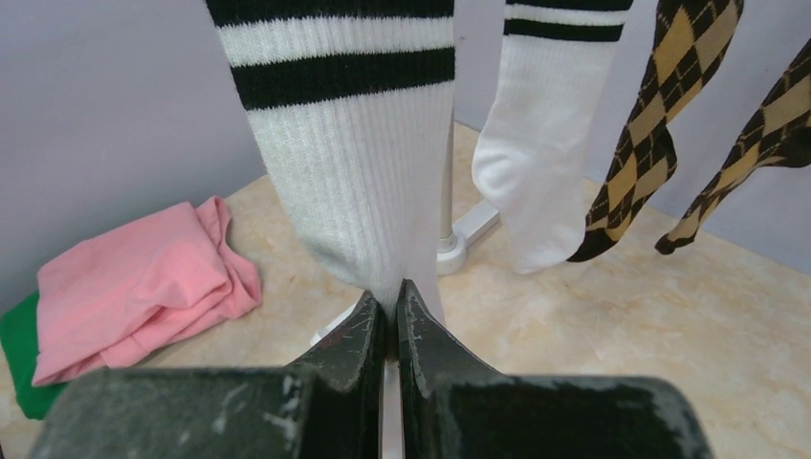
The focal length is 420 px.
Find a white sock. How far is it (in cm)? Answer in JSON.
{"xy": [561, 33], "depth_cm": 24.1}
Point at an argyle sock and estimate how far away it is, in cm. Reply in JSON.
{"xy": [696, 24], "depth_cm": 28.5}
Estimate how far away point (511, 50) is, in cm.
26.1
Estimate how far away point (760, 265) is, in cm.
46.2
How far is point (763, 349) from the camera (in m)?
0.397
